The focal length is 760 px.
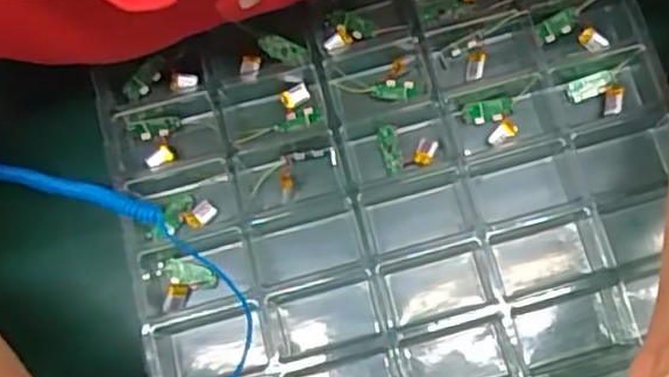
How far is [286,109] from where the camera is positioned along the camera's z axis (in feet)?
1.379

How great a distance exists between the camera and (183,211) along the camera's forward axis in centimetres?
41.4

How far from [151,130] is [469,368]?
0.691 feet

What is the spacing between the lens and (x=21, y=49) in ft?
1.077

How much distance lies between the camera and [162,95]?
1.419 ft

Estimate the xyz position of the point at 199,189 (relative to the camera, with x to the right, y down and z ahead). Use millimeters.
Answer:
(-72, 0, 417)

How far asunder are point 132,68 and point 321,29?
0.106m

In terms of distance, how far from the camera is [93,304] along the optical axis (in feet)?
1.383

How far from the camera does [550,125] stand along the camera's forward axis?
404 millimetres

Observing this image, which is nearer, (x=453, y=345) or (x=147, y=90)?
(x=453, y=345)

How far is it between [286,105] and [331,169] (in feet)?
0.140

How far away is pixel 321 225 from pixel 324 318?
0.049 metres

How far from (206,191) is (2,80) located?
0.517ft

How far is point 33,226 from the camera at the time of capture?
434mm

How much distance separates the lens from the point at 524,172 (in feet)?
1.334

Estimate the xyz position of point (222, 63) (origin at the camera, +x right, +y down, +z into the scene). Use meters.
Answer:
(-0.061, -0.069, 0.425)

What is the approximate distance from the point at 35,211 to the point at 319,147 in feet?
0.527

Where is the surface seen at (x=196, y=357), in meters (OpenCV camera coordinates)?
(-0.071, 0.087, 0.408)

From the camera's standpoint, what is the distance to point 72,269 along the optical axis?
42.8 cm
